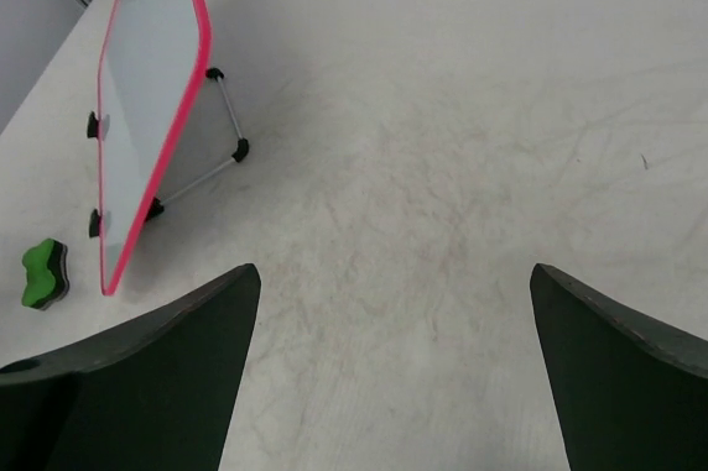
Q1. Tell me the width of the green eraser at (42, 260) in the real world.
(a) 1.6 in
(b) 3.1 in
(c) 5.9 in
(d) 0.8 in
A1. a

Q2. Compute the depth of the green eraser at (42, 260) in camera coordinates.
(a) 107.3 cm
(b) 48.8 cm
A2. b

